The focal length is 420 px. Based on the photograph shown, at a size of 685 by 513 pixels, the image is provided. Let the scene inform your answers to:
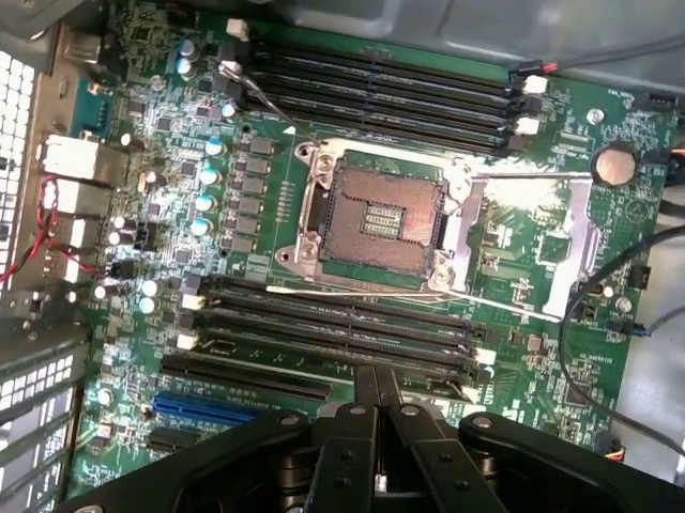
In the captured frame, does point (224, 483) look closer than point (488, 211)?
Yes

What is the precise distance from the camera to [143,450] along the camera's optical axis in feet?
0.75

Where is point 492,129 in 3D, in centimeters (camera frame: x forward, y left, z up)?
(21.4, -7.7, 6.7)

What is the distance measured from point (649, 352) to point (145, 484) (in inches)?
9.91

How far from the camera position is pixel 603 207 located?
220mm

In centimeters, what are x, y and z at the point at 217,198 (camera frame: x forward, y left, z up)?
(22.1, 6.5, 3.3)

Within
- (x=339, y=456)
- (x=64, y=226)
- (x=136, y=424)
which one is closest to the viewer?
(x=339, y=456)

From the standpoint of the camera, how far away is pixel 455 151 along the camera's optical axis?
219 millimetres

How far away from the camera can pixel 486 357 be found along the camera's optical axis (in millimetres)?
207

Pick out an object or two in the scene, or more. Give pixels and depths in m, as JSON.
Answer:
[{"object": "CPU socket", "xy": [374, 220], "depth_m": 0.220}]

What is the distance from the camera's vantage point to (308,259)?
218mm

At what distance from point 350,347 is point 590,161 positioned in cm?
15.9

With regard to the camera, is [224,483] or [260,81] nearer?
[224,483]

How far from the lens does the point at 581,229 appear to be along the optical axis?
163 mm

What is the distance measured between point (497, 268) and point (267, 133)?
14.0 centimetres

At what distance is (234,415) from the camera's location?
218 mm

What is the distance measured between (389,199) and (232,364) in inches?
4.73

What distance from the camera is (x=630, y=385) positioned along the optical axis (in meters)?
0.23
